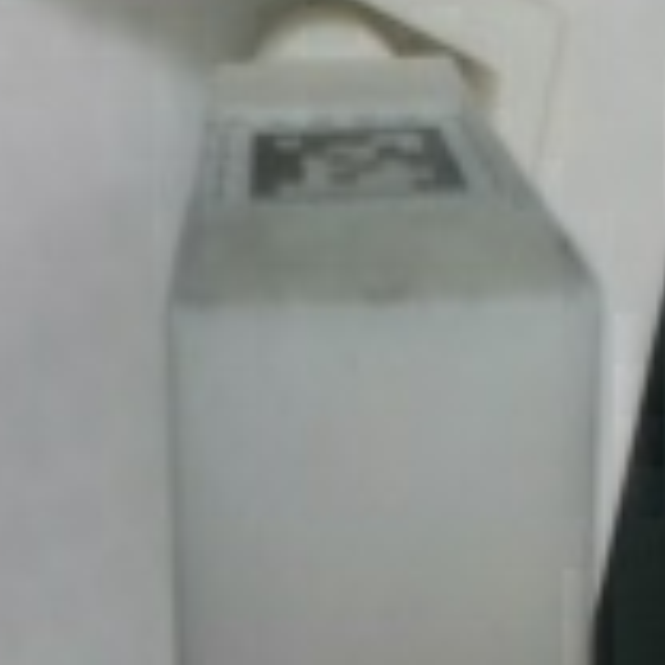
Compared with the spot at <604, 585>, is the spot at <361, 265> closer to the camera?
Answer: yes
For this image, determine the depth of the spot at <546, 303>. Report lengths in inches.
Answer: 2.5 inches
How far does the camera sit from the spot at <521, 572> in inches?
Answer: 2.6 inches
How much distance lies between the spot at <463, 649> and the spot at <604, 585>, point to point in inches?
Answer: 4.7 inches
How far is the spot at <572, 143> from me, looking through this camera in inches?
Answer: 5.5 inches
